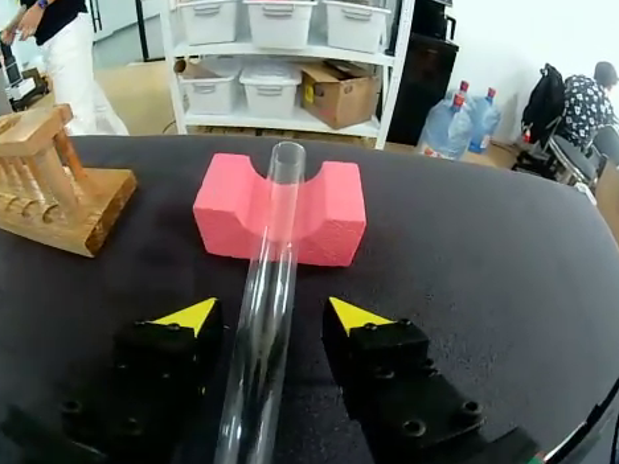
Can you tell me which is farther away, the spot at pixel column 257, row 50 or the spot at pixel column 374, row 89?

the spot at pixel column 374, row 89

What's the depth of the spot at pixel column 475, row 225 in this frame? In centimeters, please.

18.3 cm

How far away does the spot at pixel column 337, row 224 sit from the point where this was shot? In centimeters, please.

12.5 cm

Camera-to-spot at pixel column 449, row 65 range? In centimeters, please.

120.0 cm

Compared with the spot at pixel column 286, row 103, is the spot at pixel column 68, row 302 closer to the camera? Write 1 for yes and 0 for no.

1

Estimate the real-world distance between the spot at pixel column 337, row 224 and the spot at pixel column 374, row 89. In centimeters, please.

144.2 cm

